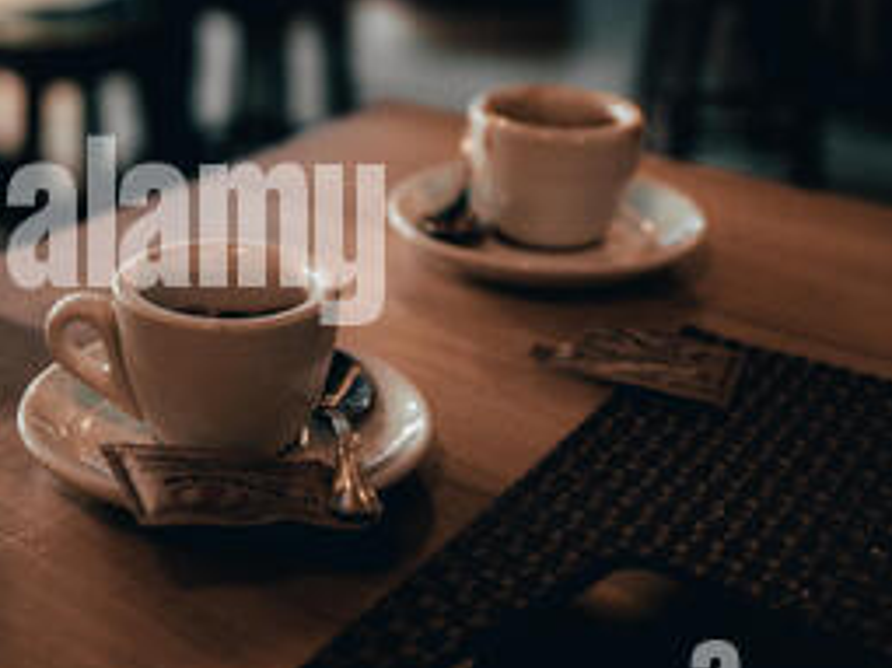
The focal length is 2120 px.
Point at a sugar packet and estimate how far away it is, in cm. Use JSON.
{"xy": [222, 487], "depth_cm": 59.4}
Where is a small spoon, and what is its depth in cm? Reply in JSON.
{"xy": [348, 438], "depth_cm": 62.6}
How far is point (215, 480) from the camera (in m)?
0.596
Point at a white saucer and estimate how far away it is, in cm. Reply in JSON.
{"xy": [96, 424], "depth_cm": 64.3}
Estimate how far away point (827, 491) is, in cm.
61.9
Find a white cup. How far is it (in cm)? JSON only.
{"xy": [204, 344], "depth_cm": 59.6}
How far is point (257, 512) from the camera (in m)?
0.587
